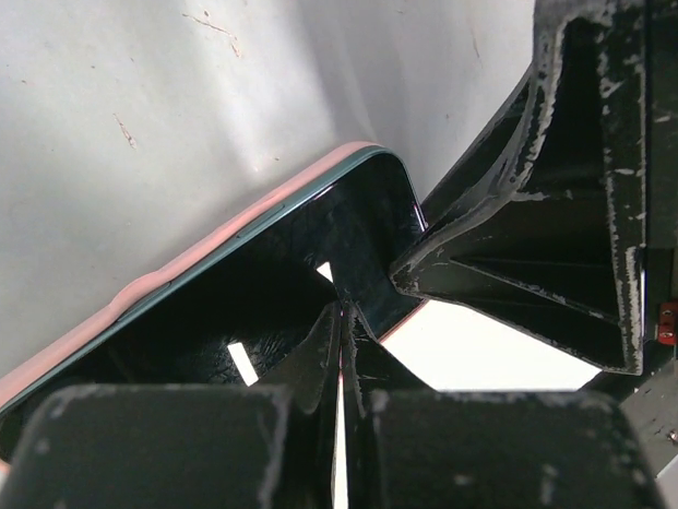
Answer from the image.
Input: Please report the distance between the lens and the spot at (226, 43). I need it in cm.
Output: 12.7 centimetres.
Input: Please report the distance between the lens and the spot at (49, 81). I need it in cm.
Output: 11.1 centimetres.
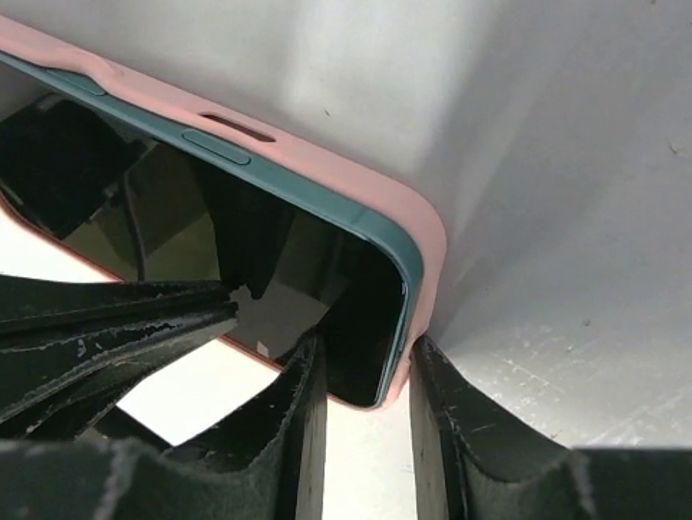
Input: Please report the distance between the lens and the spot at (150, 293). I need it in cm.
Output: 13.0 centimetres.
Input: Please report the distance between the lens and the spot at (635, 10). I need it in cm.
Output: 8.4 centimetres.
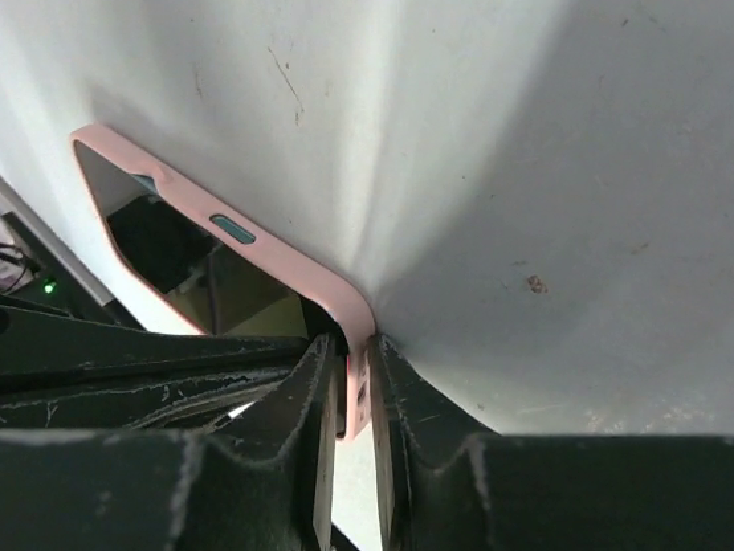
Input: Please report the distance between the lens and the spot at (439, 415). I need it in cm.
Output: 8.6 centimetres.
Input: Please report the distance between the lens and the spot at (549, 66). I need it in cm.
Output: 7.6 centimetres.
